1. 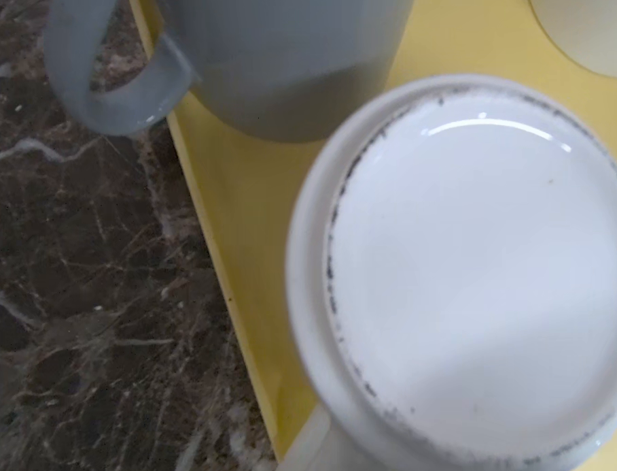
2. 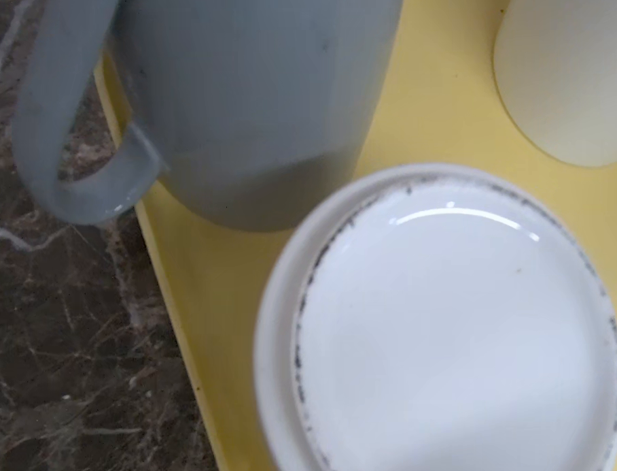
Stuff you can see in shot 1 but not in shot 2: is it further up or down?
Down.
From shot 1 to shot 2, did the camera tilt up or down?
Up.
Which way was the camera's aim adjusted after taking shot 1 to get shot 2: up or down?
Up.
